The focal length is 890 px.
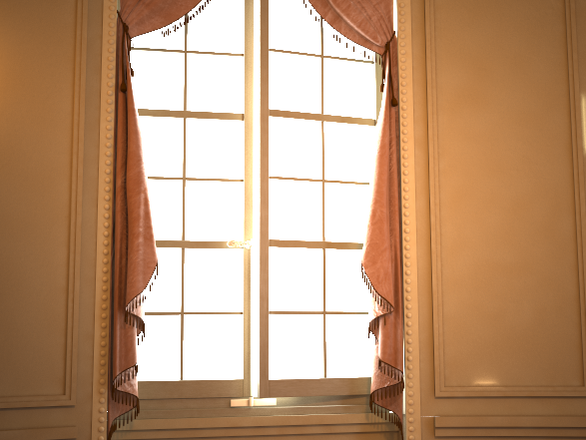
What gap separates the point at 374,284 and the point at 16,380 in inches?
61.2

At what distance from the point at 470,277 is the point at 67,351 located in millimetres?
1793

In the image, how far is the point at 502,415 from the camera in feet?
12.9

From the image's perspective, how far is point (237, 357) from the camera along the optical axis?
4.12m

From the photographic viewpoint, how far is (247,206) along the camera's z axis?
13.8 feet

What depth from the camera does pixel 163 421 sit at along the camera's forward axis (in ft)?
13.0

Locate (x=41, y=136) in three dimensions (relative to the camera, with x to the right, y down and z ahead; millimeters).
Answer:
(-1056, -353, 3763)

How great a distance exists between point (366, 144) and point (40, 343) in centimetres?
179

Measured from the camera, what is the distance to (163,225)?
414 cm

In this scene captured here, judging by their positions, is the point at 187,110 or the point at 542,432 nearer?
the point at 542,432

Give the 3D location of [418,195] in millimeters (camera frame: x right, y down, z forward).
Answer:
(584, -116, 4090)

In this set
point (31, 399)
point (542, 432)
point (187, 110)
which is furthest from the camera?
point (187, 110)

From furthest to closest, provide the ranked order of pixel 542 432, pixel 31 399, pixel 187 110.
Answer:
1. pixel 187 110
2. pixel 542 432
3. pixel 31 399

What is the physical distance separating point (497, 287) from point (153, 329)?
1.58 m

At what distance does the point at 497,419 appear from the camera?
153 inches

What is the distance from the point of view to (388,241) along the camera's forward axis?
398cm

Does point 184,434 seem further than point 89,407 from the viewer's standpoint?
Yes

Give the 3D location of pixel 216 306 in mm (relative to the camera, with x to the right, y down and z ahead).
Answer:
(-356, 404, 4133)

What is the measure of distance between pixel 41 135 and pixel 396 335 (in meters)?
1.76

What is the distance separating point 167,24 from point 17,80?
72 centimetres

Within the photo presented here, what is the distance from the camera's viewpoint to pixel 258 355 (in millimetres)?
4028

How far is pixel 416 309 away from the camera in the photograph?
4.01 metres

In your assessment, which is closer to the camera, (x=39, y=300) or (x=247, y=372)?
(x=39, y=300)
